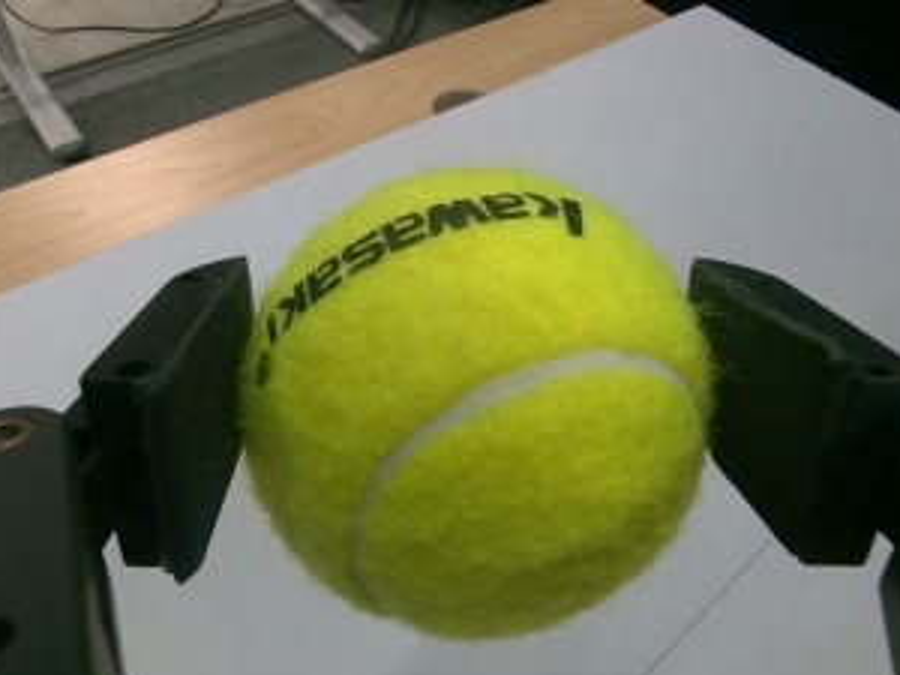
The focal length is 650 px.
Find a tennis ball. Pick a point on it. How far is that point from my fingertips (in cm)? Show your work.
Where the fingertips would meet: at (454, 332), depth ~ 10.8 cm
Tennis ball: at (475, 373), depth ~ 7.7 cm
Forward = object depth - fingertip depth = 7.7 - 10.8 = -3.1 cm
Right of the fingertips ~ 0.1 cm
Down from the fingertips ~ 0.6 cm
Distance = sqrt(forward**2 + right**2 + down**2) = sqrt((-3.1)**2 + 0.1**2 + 0.6**2) = 3.2 cm
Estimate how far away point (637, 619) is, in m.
0.24
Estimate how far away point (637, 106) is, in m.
0.45
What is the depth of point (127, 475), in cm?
7.8
